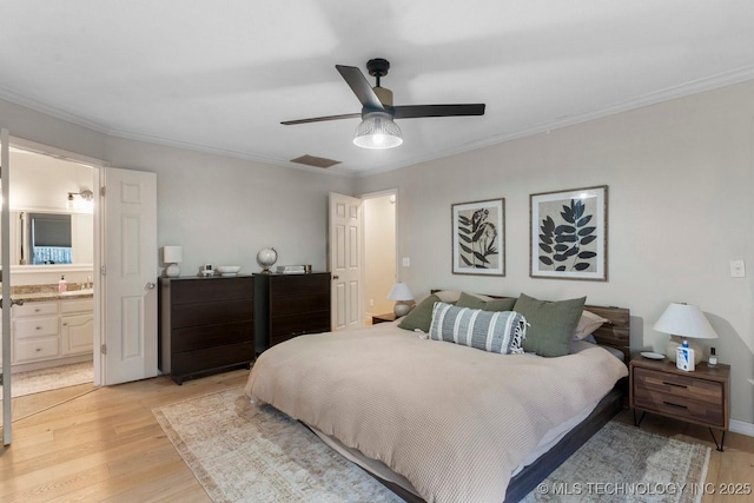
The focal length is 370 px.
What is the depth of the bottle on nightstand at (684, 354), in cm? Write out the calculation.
Endpoints: (684, 340), (685, 371)
True span ≈ 21.1 cm
Span in pixels = sqrt((685 - 684)^2 + (371 - 340)^2) = 31 px
Distance from the camera = focal length * true span / span in pixels = 370 * 21.1 / 31 = 251.8 cm
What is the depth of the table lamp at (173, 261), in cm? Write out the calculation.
Endpoints: (172, 245), (172, 277)
True span ≈ 33.1 cm
Span in pixels = 277 - 245 = 32 px
Distance from the camera = focal length * true span / span in pixels = 370 * 33.1 / 32 = 382.7 cm
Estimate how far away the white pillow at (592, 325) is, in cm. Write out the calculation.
Endpoints: (589, 311), (577, 340)
True span ≈ 24.8 cm
Span in pixels = sqrt((589 - 577)^2 + (340 - 311)^2) = 31 px
Distance from the camera = focal length * true span / span in pixels = 370 * 24.8 / 31 = 296.0 cm
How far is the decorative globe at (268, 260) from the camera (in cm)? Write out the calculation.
Endpoints: (267, 247), (267, 272)
True span ≈ 31.3 cm
Span in pixels = 272 - 247 = 25 px
Distance from the camera = focal length * true span / span in pixels = 370 * 31.3 / 25 = 463.2 cm
